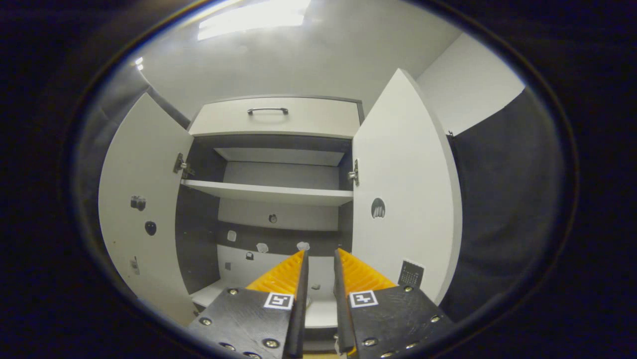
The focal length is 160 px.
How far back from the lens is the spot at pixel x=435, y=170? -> about 4.7 inches
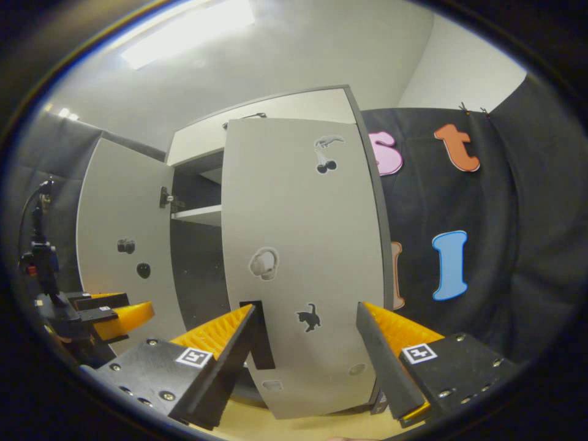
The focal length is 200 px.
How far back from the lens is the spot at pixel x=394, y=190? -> about 26.0 inches
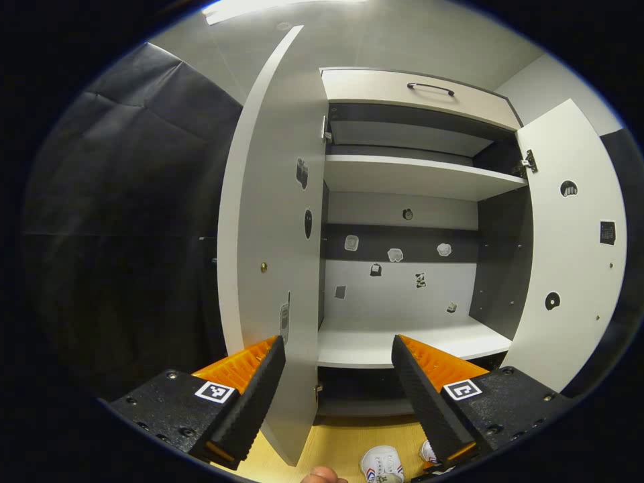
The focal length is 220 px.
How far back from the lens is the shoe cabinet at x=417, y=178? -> about 15.4 inches
